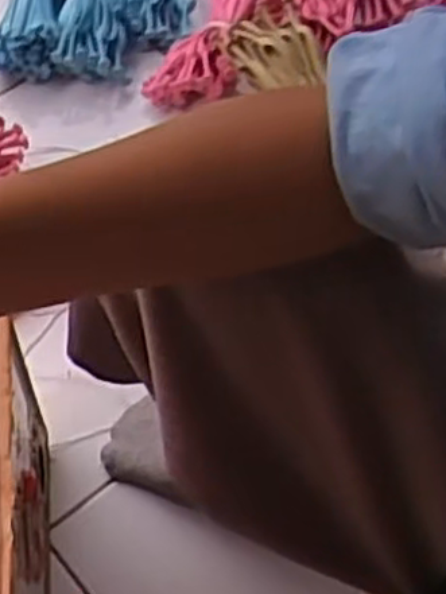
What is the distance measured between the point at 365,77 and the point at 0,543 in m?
0.29

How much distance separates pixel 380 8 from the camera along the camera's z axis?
89.3cm

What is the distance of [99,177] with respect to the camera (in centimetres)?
32.0

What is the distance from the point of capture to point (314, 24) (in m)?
0.90

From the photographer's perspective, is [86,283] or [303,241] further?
[303,241]

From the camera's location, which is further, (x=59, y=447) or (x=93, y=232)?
(x=59, y=447)

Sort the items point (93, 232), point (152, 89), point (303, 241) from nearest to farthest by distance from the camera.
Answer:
point (93, 232)
point (303, 241)
point (152, 89)

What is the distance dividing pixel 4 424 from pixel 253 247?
0.21 m

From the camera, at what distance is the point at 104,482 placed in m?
0.73

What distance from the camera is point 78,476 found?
73.6cm

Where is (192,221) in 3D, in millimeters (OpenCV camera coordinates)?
(-11, -27, 338)

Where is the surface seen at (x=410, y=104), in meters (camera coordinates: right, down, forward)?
(0.065, -0.067, 0.336)

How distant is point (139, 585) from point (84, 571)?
0.142 ft

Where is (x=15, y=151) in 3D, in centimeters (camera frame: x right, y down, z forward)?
(-18.6, -13.1, 83.0)

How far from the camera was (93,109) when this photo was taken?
0.96m

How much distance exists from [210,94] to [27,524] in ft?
1.53

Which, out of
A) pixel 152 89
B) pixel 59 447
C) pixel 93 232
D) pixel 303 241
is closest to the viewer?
pixel 93 232

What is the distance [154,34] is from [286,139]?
0.61 m

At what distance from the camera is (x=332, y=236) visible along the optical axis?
389 millimetres

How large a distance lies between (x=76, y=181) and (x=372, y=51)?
0.13 metres

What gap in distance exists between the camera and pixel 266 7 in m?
0.91

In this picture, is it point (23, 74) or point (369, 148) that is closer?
point (369, 148)

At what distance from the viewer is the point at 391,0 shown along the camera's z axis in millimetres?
899
